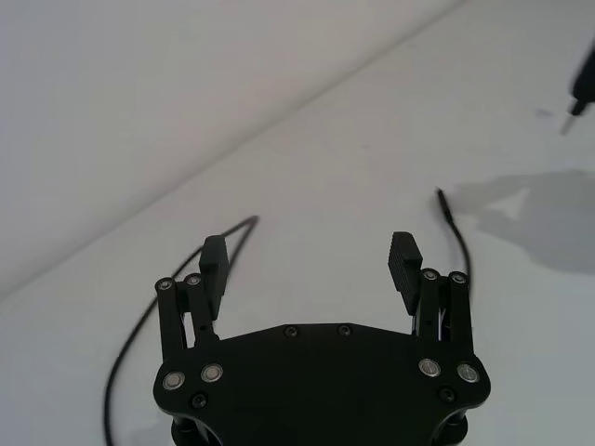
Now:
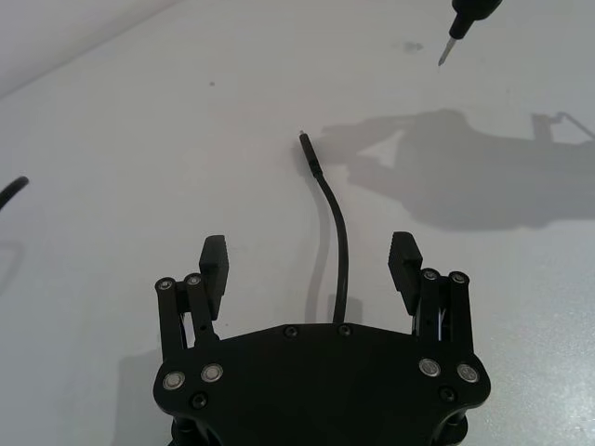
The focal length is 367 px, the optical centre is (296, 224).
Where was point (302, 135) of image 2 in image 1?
[437, 190]
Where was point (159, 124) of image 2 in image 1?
[322, 181]
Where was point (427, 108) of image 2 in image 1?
[554, 168]
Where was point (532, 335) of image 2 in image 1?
out of view
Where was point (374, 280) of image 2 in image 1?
[496, 307]
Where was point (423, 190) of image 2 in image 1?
[545, 239]
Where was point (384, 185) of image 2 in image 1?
[508, 233]
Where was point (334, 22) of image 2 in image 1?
[467, 93]
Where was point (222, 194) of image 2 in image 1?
[372, 235]
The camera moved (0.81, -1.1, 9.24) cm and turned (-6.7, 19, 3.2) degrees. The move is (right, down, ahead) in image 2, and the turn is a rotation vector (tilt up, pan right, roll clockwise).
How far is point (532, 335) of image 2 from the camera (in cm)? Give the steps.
Same point in image 1: out of view, so can't triangulate
Estimated depth ≈ 18.5 cm
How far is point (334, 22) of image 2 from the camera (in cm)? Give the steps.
Same point in image 1: (467, 93)
Lens distortion: small
With the camera's turn undone = (467, 93) rotated by (6.7, -19, -3.2) degrees = (331, 51)
Shift in y = 51 − 22 = 29 px
Pixels from centre = 51 − 224 = -173 px
Depth = (focal length × move down − pixels from centre × move ahead) ÷ shift = (367 × (-1.1) − (-173) × 9.24) ÷ 29 = (-403.7 − (-1598.52)) ÷ 29 = 1194.82 ÷ 29 = 41.2 cm
